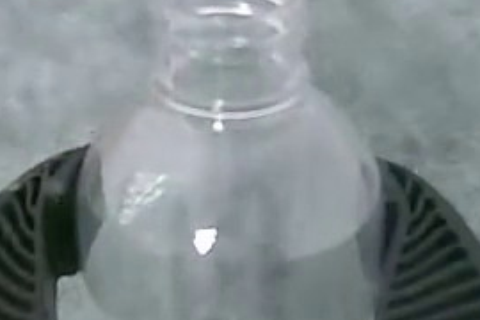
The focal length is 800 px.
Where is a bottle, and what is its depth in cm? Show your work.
Position in the image: (228, 221)
Edge pixels: (79, 219), (379, 219)
Apparent size = 379 − 79 = 300 px
Physical size ≈ 4.5 cm
Distance = focal length × physical size ÷ apparent size = 800 × 4.5 ÷ 300 = 12.0 cm
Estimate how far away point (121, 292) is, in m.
0.120
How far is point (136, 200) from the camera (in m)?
0.119
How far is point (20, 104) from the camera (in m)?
0.234
